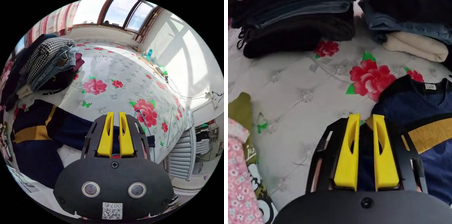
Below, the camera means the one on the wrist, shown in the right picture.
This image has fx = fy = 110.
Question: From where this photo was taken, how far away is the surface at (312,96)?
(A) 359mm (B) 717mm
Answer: (A) 359mm

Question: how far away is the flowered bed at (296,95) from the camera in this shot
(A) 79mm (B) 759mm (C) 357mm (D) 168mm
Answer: (C) 357mm

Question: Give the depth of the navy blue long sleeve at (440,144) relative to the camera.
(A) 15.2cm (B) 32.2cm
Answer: (B) 32.2cm

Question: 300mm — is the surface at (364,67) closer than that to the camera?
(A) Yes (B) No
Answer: (B) No

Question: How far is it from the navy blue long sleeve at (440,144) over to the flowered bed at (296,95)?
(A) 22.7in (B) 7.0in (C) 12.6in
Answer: (A) 22.7in

